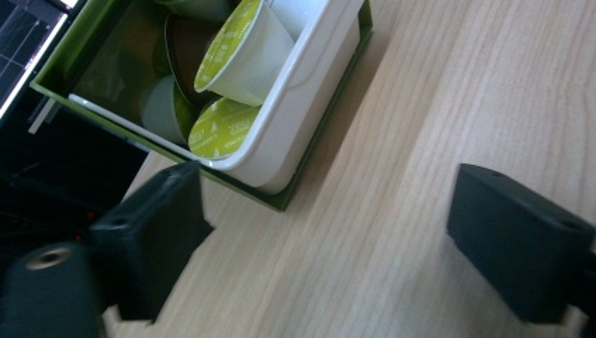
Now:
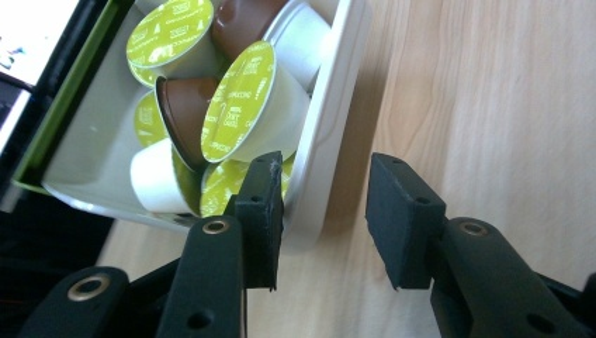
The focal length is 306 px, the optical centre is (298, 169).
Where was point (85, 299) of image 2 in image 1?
on the gripper
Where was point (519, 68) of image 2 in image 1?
out of view
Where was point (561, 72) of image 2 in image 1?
out of view
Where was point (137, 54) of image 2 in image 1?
out of view
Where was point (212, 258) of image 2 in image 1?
on the gripper
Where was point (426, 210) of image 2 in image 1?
on the gripper
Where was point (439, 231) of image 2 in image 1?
on the gripper
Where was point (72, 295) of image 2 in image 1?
on the gripper
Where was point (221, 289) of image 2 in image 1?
on the gripper
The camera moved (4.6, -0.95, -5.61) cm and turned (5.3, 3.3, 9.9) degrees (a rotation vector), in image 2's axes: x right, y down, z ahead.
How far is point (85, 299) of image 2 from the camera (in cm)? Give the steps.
Match in image 1: it moves with the camera, so can't triangulate
Depth by eye ≈ 5.3 cm
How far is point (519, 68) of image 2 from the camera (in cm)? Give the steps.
Match in image 1: out of view, so can't triangulate
Depth by eye ≈ 12.8 cm
